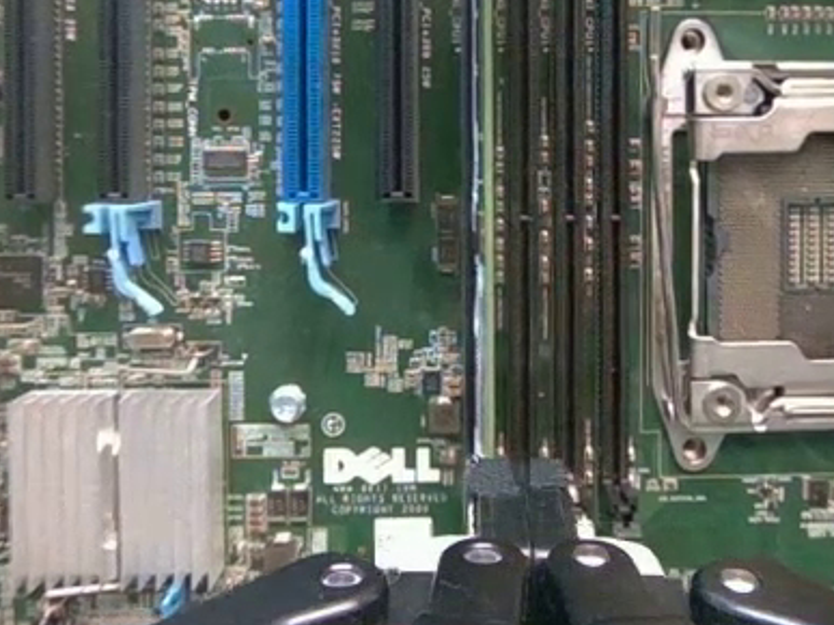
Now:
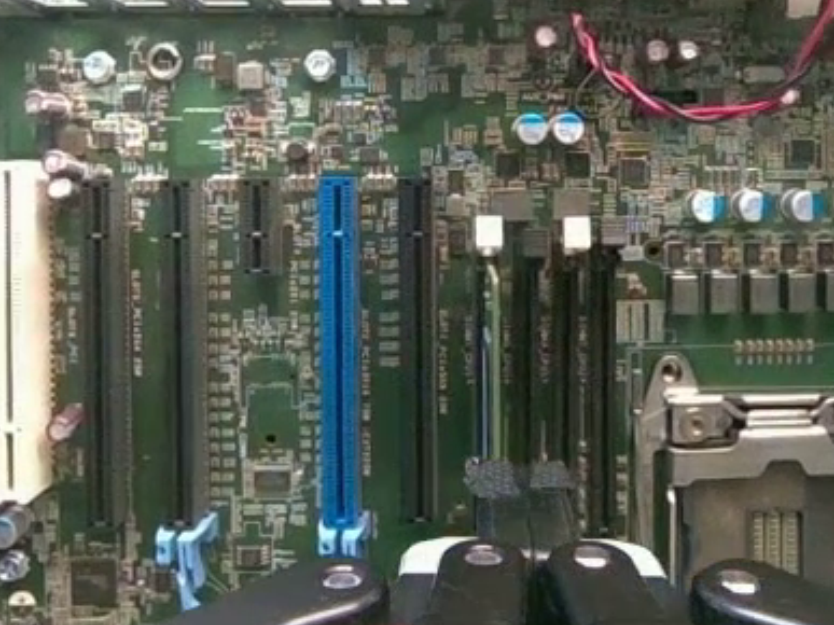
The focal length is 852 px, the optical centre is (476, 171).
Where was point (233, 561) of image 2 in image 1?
[180, 258]
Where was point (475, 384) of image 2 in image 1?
[463, 55]
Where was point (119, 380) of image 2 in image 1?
[47, 41]
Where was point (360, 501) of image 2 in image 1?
[328, 182]
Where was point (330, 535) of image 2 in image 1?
[290, 209]
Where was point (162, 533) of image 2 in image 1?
[92, 204]
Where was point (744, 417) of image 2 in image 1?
[778, 87]
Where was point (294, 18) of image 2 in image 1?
out of view
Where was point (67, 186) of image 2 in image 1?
out of view
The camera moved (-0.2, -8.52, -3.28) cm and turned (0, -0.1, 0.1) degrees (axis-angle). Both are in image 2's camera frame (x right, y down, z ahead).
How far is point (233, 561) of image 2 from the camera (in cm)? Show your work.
Match in image 1: (180, 258)
Lens distortion: small
Corrected for the turn = (180, 258) rotated by (0, 0.1, -0.1) degrees = (182, 258)
Disparity in y = 258 - 561 = -303 px
Pixels from centre = 258 - 171 = 87 px
Depth = (focal length · move down - pixels from centre · move ahead) / disparity = (852 · (-8.52) - 87 · (-3.28)) / (-303) = (-7259.04 - (-285.36)) / (-303) = -6973.68 / (-303) = 23.0 cm
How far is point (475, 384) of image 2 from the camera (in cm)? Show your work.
Match in image 1: (463, 55)
Lens distortion: small
Corrected for the turn = (463, 55) rotated by (0, 0.1, -0.1) degrees = (464, 55)
Disparity in y = 55 - 384 = -329 px
Pixels from centre = 55 - 171 = -116 px
Depth = (focal length · move down - pixels from centre · move ahead) / disparity = (852 · (-8.52) - (-116) · (-3.28)) / (-329) = (-7259.04 - 380.48) / (-329) = -7639.52 / (-329) = 23.2 cm
